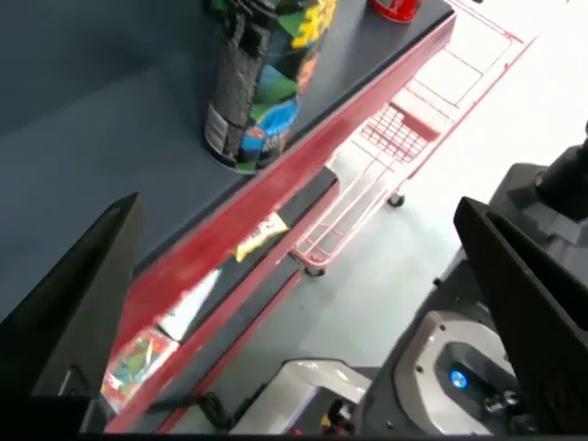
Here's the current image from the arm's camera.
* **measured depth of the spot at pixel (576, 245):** 540mm
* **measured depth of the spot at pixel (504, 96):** 2170mm
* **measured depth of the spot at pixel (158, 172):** 289mm
